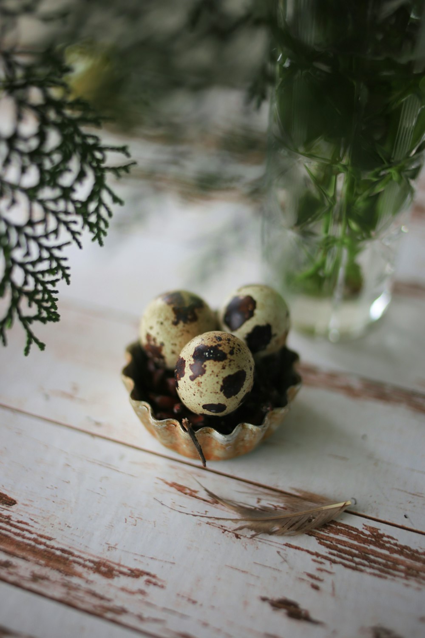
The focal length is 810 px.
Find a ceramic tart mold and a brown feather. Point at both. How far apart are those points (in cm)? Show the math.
Ceramic tart mold: pixel (211, 428), depth ≈ 27.6 cm
Brown feather: pixel (281, 516), depth ≈ 28.3 cm
Difference across the image ≈ 4.1 cm
Depth difference = 28.3 − 27.6 = 0.7 cm
Distance = √(difference across the image² + depth difference²) = √(4.1² + 0.7²) = 4.2 cm
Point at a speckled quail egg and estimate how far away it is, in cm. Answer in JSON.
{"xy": [214, 373], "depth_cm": 27.0}
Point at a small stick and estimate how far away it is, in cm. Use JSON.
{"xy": [194, 438], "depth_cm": 27.8}
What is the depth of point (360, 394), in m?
0.333
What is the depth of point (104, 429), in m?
0.316
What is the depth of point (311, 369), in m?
0.345
